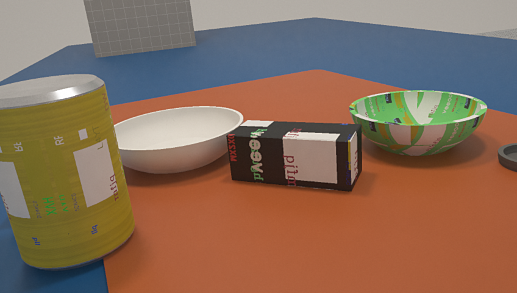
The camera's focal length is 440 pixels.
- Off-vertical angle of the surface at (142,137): 44 degrees
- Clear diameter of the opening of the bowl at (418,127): 0.110 m
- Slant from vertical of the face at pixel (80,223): 0 degrees
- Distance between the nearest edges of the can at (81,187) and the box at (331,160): 0.092 m
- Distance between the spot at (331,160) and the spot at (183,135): 0.214 m
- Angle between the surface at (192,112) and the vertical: 11 degrees
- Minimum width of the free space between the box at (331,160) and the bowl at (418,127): 0.022 m
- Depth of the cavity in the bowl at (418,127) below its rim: 0.033 m
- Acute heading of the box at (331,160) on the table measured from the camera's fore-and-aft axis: 65 degrees
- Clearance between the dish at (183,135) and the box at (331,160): 0.014 m
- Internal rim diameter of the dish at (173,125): 0.133 m
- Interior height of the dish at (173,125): 0.030 m
